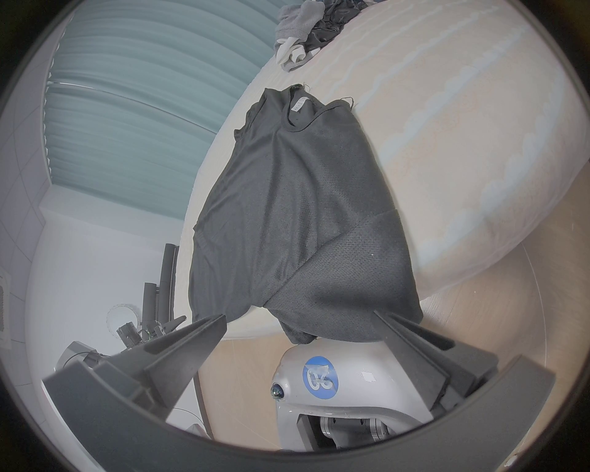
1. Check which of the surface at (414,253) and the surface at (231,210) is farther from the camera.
the surface at (231,210)
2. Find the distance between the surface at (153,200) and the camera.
1832 mm
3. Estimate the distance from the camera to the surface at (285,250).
164 mm
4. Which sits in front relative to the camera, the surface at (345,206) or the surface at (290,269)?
the surface at (345,206)
